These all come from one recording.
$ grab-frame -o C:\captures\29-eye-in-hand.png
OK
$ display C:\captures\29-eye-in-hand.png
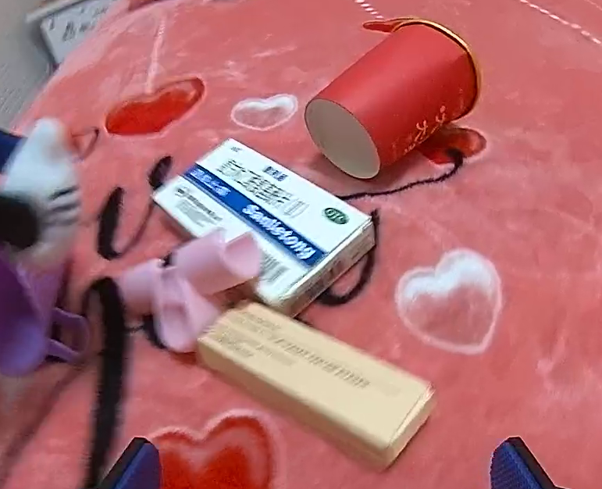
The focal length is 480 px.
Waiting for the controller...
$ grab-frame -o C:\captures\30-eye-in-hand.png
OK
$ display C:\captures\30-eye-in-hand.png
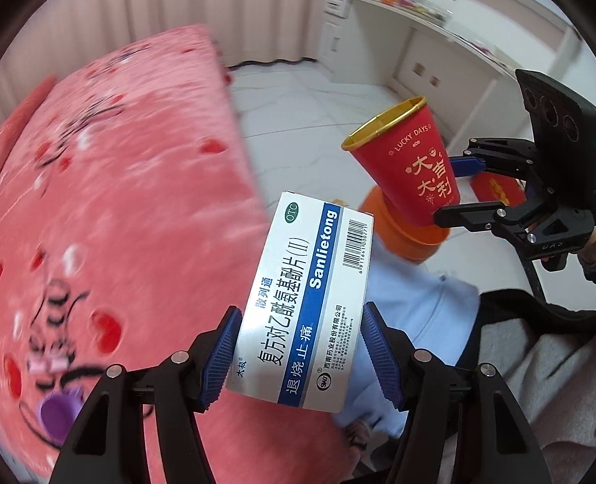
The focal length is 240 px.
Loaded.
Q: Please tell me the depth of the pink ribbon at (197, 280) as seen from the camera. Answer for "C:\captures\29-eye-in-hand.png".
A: approximately 190 millimeters
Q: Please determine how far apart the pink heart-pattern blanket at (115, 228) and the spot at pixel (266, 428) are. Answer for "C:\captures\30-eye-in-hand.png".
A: approximately 289 millimeters
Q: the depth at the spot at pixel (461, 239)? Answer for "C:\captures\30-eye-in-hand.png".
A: approximately 946 millimeters
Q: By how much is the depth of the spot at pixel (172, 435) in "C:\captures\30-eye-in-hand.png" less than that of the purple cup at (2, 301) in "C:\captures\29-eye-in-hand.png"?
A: 168 millimeters
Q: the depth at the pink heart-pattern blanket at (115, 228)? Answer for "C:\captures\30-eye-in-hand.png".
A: approximately 240 millimeters
